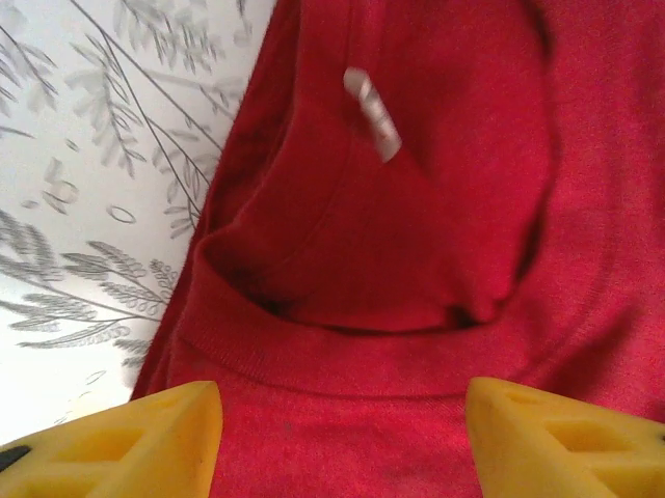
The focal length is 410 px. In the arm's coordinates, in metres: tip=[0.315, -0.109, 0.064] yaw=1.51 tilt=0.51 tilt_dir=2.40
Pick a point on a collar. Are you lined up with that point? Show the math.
Collar: at (343, 347)
Where the gripper would land: (313, 361)
Offset right in the image ~ 0.009 m
Offset up in the image ~ 0.003 m
Image right, in the arm's axes = (cos(yaw), sin(yaw)) = (cos(1.51), sin(1.51)) = (0.061, 0.998)
Image up, in the arm's axes = (-sin(yaw), cos(yaw)) = (-0.998, 0.061)
Move = offset right * image right + offset up * image up = 0.009 * (0.061, 0.998) + 0.003 * (-0.998, 0.061) = (-0.002, 0.009) m
Goal = tip + move = (0.315, -0.109) + (-0.002, 0.009) = (0.313, -0.100) m
Length of the move = sqrt((-0.002)**2 + 0.009**2) = 0.009 m
Lined up (within 0.02 m)? 0.009 < 0.02, so yes
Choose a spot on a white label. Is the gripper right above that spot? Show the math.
White label: at (372, 115)
Where the gripper would land: (313, 361)
Offset right in the image ~ 0.015 m
Offset up in the image ~ 0.069 m
Image right, in the arm's axes = (cos(yaw), sin(yaw)) = (cos(1.51), sin(1.51)) = (0.061, 0.998)
Image up, in the arm's axes = (-sin(yaw), cos(yaw)) = (-0.998, 0.061)
Move = offset right * image right + offset up * image up = 0.015 * (0.061, 0.998) + 0.069 * (-0.998, 0.061) = (-0.068, 0.019) m
Goal = tip + move = (0.315, -0.109) + (-0.068, 0.019) = (0.247, -0.090) m
Length of the move = sqrt((-0.068)**2 + 0.019**2) = 0.071 m
Lined up (within 0.02 m)? 0.071 >= 0.02, so no
